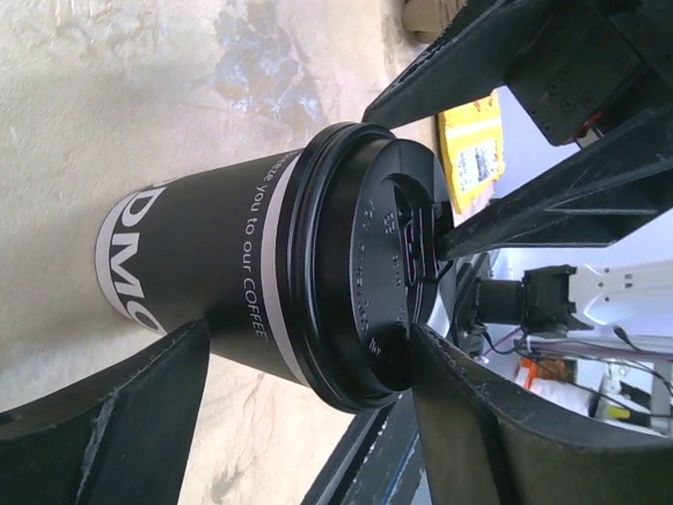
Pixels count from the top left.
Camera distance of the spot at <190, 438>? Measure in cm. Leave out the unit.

12.6

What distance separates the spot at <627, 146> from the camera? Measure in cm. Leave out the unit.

13.4

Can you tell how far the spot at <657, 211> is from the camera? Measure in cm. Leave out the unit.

16.3

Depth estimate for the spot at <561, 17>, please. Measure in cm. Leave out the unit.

17.6

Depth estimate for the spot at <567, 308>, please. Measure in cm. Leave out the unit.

54.6

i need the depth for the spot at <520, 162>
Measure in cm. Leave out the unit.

82.2

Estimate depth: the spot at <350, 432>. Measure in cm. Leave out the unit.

36.2

